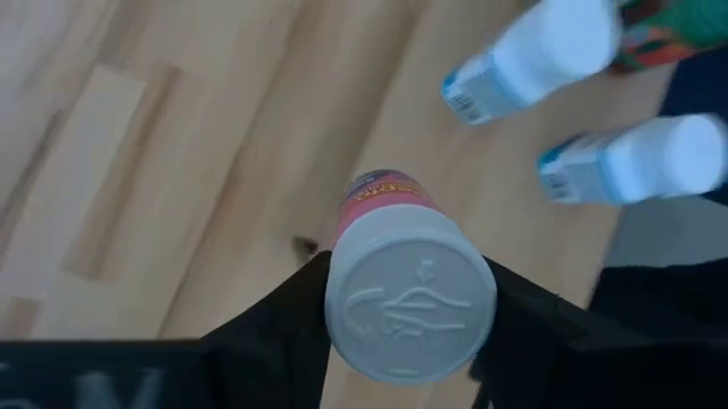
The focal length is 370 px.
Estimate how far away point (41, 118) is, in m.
0.305
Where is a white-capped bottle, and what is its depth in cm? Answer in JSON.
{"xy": [658, 159], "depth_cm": 17.8}
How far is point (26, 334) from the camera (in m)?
0.307
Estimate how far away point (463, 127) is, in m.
0.239
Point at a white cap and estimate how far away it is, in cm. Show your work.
Position in the image: (694, 142)
Edge pixels: (692, 115), (696, 193)
Span in the image = sqrt((696 - 692)^2 + (193 - 115)^2) = 78 px
Physical span: about 3.9 cm
Distance = focal length * physical span / span in the image = 370 * 3.9 / 78 = 18.5 cm
